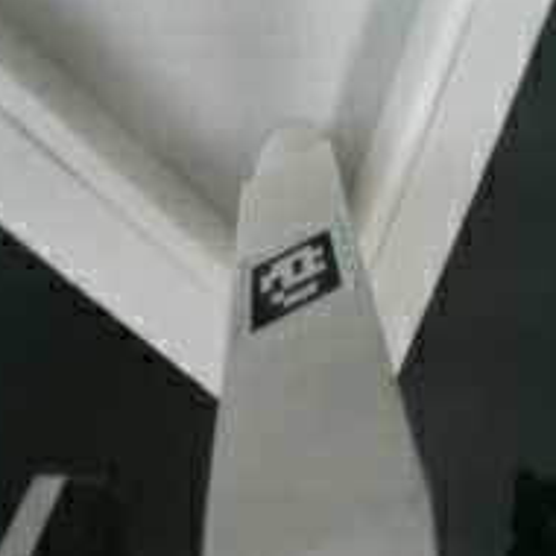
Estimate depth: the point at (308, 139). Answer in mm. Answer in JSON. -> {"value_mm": 171}
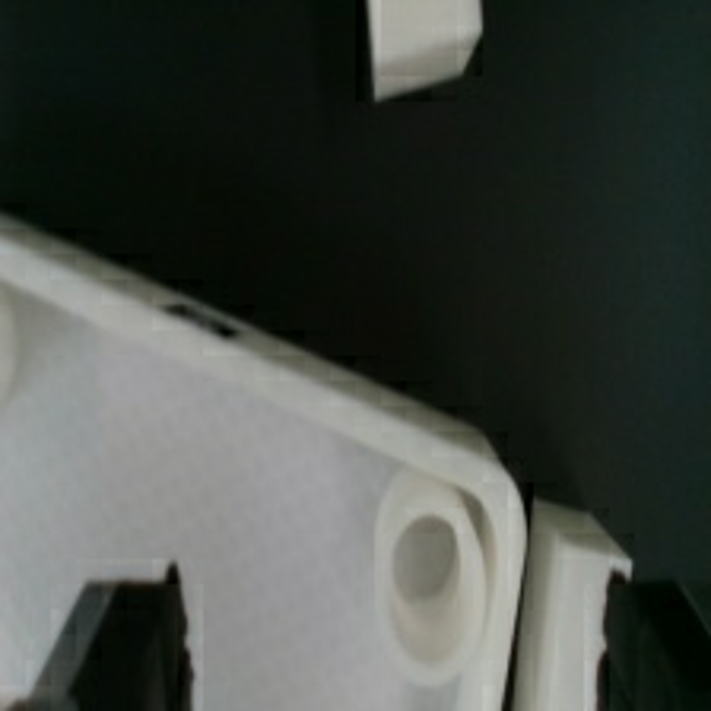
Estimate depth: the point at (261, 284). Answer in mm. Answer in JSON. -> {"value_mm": 177}
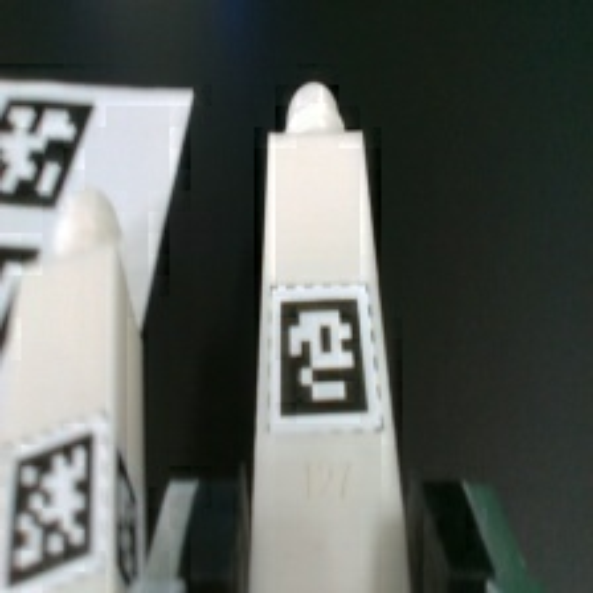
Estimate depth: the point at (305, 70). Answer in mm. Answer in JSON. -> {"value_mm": 239}
